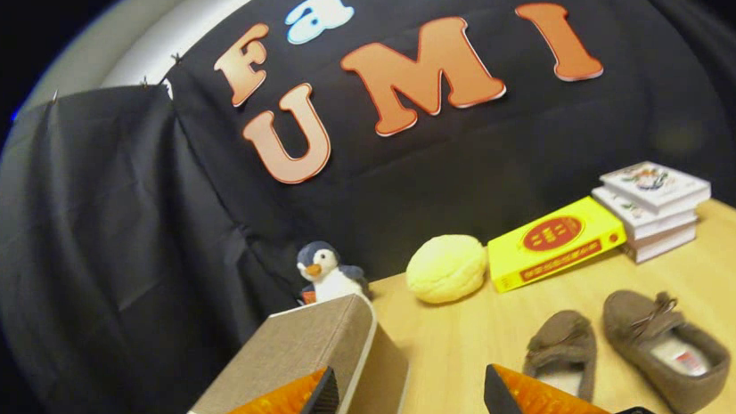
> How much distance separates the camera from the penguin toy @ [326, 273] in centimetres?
~65.7 cm
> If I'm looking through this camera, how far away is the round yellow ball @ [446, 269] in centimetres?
~50.4 cm
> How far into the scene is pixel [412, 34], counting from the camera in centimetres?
~66.7 cm
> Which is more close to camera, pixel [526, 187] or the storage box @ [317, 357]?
the storage box @ [317, 357]
